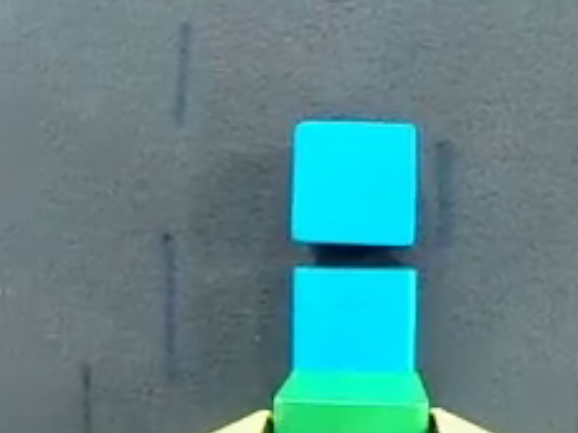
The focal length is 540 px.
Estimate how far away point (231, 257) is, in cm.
16.0
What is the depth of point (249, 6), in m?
0.166
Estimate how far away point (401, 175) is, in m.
0.129
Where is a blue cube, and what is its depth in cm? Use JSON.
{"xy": [356, 173], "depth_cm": 12.9}
